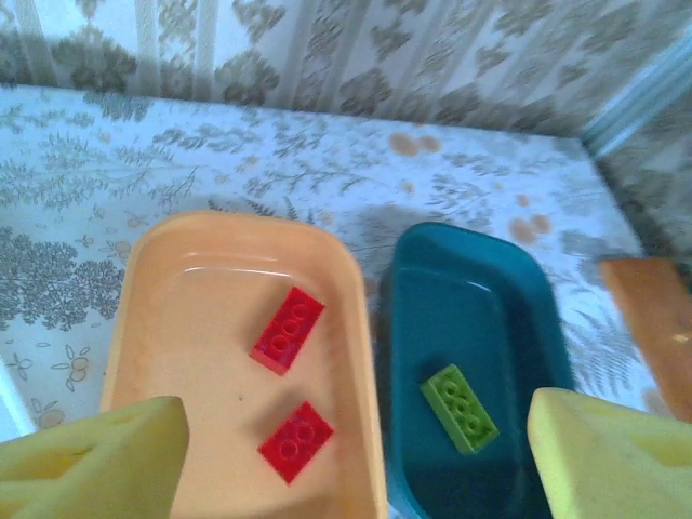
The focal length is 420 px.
Left or right: which way does the red lego at 275,350 travel to reach the dark teal tub at 469,303 in this shot? right
width of the red lego at 275,350 more than 3 inches? Return a boolean. false
Relative to the dark teal tub at 469,303, tell me if the orange tub at 210,276 is right or left in the image. left
